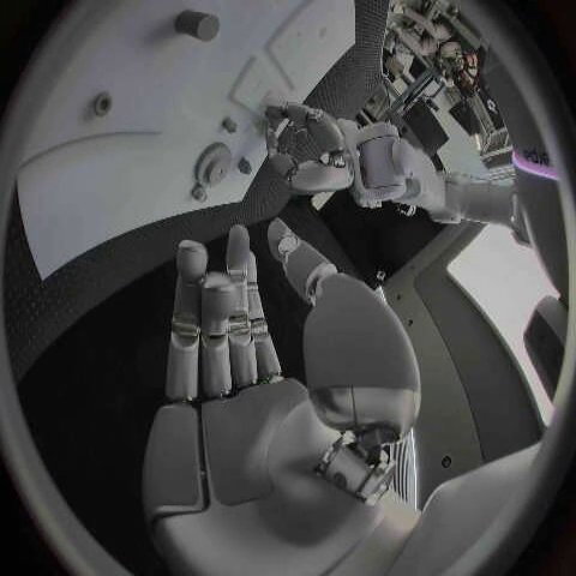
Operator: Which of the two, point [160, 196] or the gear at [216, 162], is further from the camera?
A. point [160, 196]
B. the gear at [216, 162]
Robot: B.
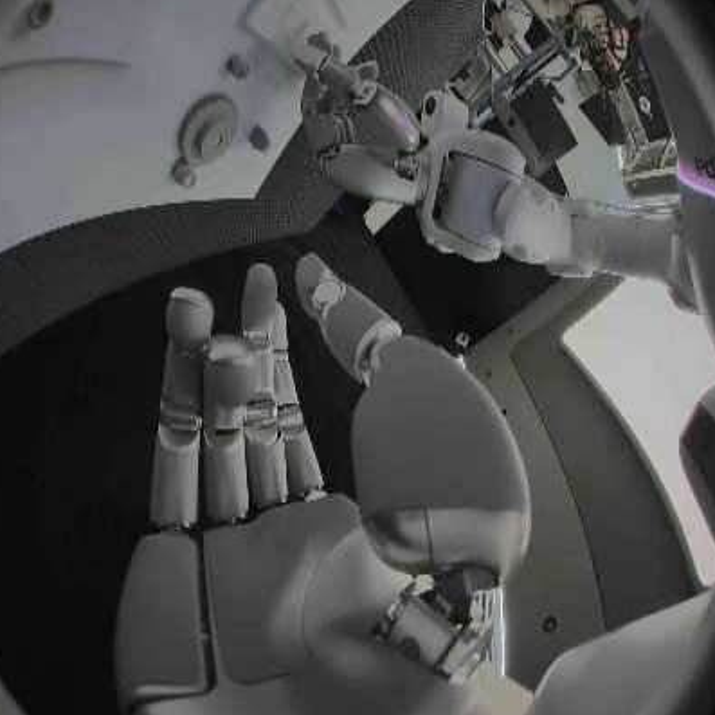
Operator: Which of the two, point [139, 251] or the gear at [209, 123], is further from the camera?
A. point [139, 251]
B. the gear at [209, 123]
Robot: A.
